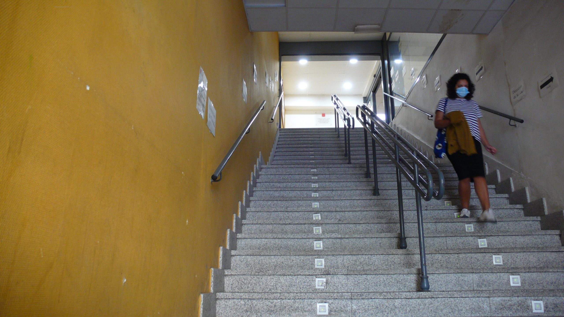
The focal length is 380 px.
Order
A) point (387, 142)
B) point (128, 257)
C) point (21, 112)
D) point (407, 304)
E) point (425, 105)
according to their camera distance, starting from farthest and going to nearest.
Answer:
point (425, 105) → point (387, 142) → point (407, 304) → point (128, 257) → point (21, 112)

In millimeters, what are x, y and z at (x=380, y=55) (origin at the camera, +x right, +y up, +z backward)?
(2427, 2536, -9297)

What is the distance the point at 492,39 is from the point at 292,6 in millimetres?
2184

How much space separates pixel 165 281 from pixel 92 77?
91 centimetres

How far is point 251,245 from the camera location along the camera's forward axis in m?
2.98

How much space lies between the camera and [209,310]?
7.01 ft

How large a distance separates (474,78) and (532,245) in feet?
7.58

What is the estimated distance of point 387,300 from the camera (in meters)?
2.16

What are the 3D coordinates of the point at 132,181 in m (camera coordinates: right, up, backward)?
(-0.54, -0.08, -1.36)

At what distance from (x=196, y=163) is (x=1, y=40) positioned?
1368mm

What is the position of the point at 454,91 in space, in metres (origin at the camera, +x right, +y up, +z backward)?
(1.52, 0.59, -3.31)

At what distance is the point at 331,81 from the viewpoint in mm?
12219

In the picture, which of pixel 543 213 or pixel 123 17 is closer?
pixel 123 17

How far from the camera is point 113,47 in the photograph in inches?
48.8

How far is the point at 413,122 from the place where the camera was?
643cm

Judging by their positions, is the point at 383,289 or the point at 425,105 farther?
the point at 425,105

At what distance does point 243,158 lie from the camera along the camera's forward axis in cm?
366

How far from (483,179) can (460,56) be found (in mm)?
2381

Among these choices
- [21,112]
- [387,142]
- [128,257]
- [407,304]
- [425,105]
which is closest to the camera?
[21,112]

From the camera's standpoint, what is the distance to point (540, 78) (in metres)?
3.20

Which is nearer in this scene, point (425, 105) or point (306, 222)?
point (306, 222)

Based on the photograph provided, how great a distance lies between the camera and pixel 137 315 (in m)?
1.34

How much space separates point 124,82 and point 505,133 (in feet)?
12.1
